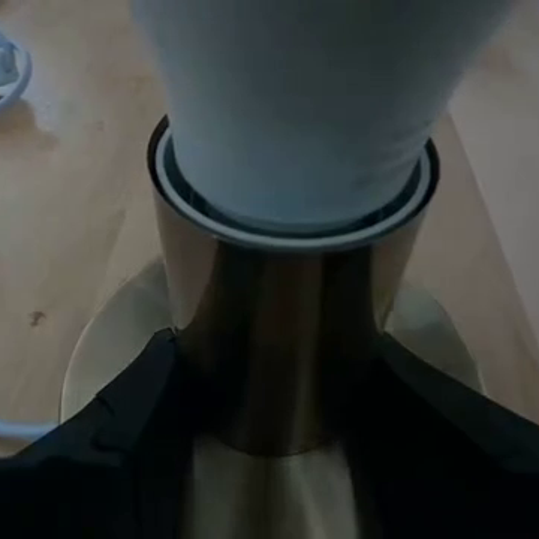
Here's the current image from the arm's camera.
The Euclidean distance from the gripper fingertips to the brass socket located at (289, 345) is 3.9cm.
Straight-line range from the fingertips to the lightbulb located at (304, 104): 7.0cm.
